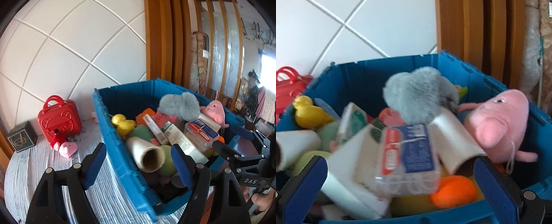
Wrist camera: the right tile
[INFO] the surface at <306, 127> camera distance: 26 centimetres
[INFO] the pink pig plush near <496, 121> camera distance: 19 centimetres
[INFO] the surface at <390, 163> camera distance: 16 centimetres
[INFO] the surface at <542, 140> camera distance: 20 centimetres
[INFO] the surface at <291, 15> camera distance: 61 centimetres
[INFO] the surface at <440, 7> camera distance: 67 centimetres
